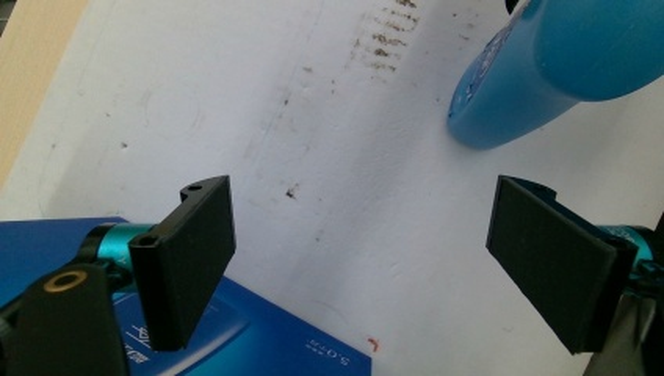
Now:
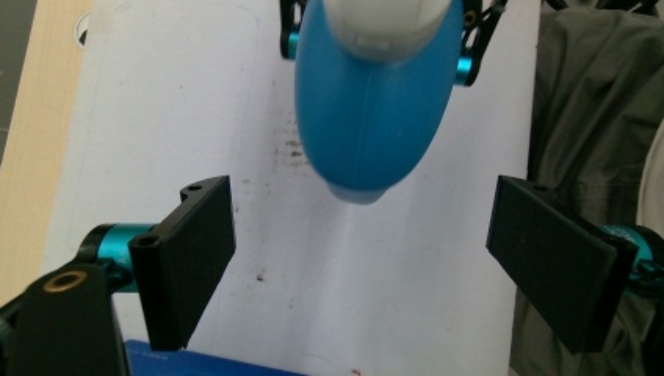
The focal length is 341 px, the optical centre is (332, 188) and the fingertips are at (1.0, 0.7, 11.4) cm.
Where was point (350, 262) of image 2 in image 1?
[408, 208]
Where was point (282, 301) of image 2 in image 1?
[309, 230]
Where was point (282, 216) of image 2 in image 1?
[340, 127]
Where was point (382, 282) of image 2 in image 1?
[441, 246]
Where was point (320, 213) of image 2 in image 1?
[389, 137]
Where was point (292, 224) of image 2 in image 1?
[349, 140]
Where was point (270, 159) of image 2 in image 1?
[346, 50]
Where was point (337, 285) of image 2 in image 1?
[383, 232]
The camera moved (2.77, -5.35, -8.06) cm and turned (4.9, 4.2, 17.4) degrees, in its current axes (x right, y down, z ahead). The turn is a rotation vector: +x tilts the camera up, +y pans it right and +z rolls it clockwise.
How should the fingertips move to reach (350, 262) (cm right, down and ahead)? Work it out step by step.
Same point in image 1: (408, 208)
Lens distortion: small
With the camera's turn undone = (408, 208) rotated by (-4.9, -4.2, -17.4) degrees = (390, 217)
Parallax in y = 217 - 262 = -45 px
Pixels from centre = 217 - 188 = 29 px
Depth = (focal length * move down - pixels from centre * move ahead) / parallax = (341 * (-5.35) - 29 * (-8.06)) / (-45) = (-1824.35 - (-233.74)) / (-45) = -1590.61 / (-45) = 35.3 cm
Right of the camera = (x - centre x) * depth / focal length = (350 - 332) * 35.3 / 341 = 1.9 cm
Down from the camera = (y - centre y) * depth / focal length = (262 - 188) * 35.3 / 341 = 7.7 cm
From the fingertips = (right, down, depth) - fingertips = (1.9, 7.7, 35.3) - (1.0, 0.7, 11.4) = (0.9, 7.0, 23.9) cm
Between the fingers? no
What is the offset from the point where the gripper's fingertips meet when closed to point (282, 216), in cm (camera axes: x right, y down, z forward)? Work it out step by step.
Same point in image 1: (340, 127)
Lens distortion: small
With the camera's turn undone = (340, 127) rotated by (-4.9, -4.2, -17.4) degrees = (301, 160)
Parallax in y = 160 - 216 = -56 px
Pixels from centre = 160 - 188 = -28 px
Depth = (focal length * move down - pixels from centre * move ahead) / parallax = (341 * (-5.35) - (-28) * (-8.06)) / (-56) = (-1824.35 - 225.68) / (-56) = -2050.03 / (-56) = 36.6 cm
Right of the camera = (x - centre x) * depth / focal length = (282 - 332) * 36.6 / 341 = -5.4 cm
Down from the camera = (y - centre y) * depth / focal length = (216 - 188) * 36.6 / 341 = 3.0 cm
From the fingertips = (right, down, depth) - fingertips = (-5.4, 3.0, 36.6) - (1.0, 0.7, 11.4) = (-6.4, 2.3, 25.2) cm
Between the fingers? no
